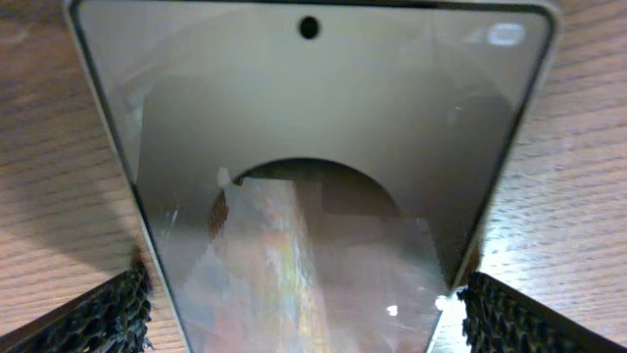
1. In this picture, how far from the camera is pixel column 49, row 185 (mm)?
Looks like 80 millimeters.
2. How far is pixel column 389, row 237 from me, looking through this camera (mm)?
Approximately 86 millimeters.
3. How far away does pixel column 68, row 232 sit from the point where this was shot (mm)?
Around 88 millimeters.
4. Report the depth value at pixel column 281, row 304. Measure in mm.
101 millimeters from the camera.
